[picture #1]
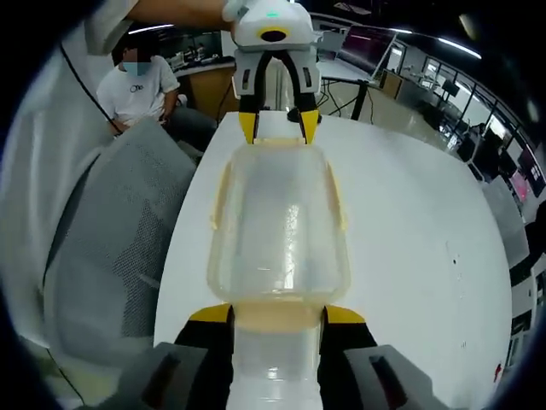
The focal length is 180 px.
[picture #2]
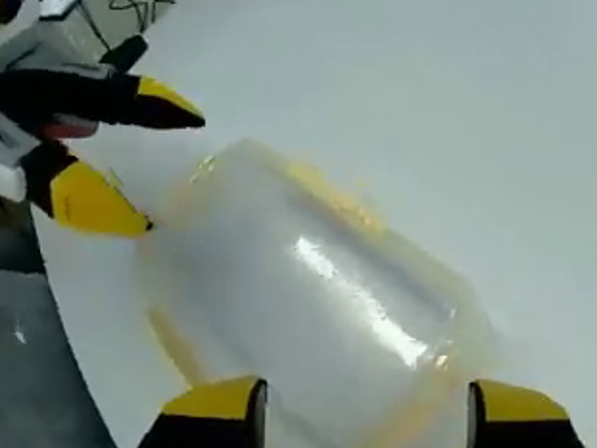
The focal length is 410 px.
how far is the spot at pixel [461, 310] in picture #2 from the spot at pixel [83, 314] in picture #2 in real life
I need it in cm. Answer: About 32.7 cm apart.
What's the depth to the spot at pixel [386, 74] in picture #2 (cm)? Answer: 30.9 cm or so.
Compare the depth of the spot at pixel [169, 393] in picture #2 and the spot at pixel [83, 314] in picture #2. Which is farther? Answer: The spot at pixel [83, 314] in picture #2 is the more distant one.
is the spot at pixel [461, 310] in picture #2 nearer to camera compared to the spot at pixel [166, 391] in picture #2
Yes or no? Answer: yes
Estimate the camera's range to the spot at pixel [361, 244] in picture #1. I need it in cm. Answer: The camera is 27.4 cm from the spot at pixel [361, 244] in picture #1.
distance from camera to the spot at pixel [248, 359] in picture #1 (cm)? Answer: Around 18.4 cm.
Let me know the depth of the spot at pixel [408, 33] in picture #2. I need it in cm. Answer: Depth: 32.2 cm.
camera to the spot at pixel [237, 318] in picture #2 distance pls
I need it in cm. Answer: Close to 26.7 cm.
